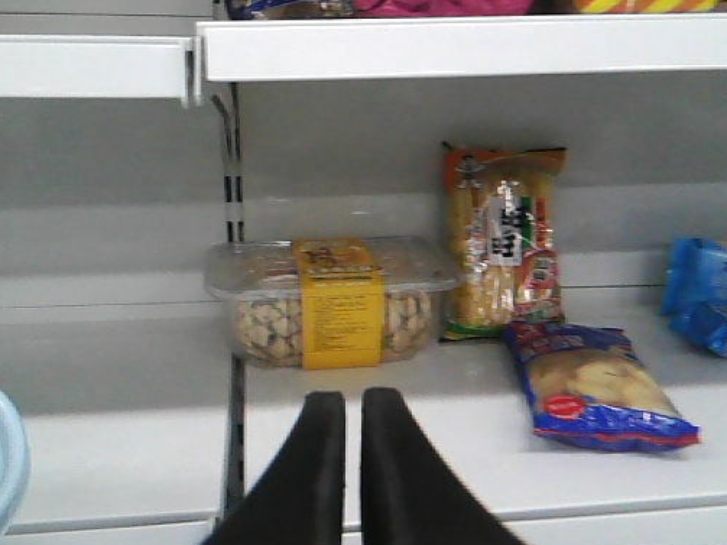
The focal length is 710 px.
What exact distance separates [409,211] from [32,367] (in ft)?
1.34

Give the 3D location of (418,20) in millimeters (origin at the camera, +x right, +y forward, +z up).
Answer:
(30, 390, 137)

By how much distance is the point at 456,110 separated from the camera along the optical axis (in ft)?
2.47

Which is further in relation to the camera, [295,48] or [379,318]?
[379,318]

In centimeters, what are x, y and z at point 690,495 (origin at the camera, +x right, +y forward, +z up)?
(22.5, 50.5, -15.3)

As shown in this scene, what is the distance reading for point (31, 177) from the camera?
727mm

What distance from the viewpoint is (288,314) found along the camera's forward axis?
0.65m

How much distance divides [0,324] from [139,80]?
1.636 ft

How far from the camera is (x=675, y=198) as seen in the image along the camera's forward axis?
0.81 metres

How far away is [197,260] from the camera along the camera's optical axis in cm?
77.7

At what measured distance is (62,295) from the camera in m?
0.77

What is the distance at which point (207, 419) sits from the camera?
59.5 cm

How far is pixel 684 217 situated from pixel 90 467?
66.4 cm

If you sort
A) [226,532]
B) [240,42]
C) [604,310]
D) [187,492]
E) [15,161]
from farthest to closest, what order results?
[604,310]
[15,161]
[187,492]
[240,42]
[226,532]

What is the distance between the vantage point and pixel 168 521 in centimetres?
47.9

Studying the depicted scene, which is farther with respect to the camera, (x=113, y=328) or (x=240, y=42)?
(x=113, y=328)

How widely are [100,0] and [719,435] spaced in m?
0.67

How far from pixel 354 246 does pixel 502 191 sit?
0.526ft

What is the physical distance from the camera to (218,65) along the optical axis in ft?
1.22

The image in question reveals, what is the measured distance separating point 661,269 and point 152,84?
64.9 cm

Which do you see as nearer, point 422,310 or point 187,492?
point 187,492

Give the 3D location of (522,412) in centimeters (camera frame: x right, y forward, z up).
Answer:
(13.3, 60.7, -11.7)

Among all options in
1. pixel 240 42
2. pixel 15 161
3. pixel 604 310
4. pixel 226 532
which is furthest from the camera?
pixel 604 310
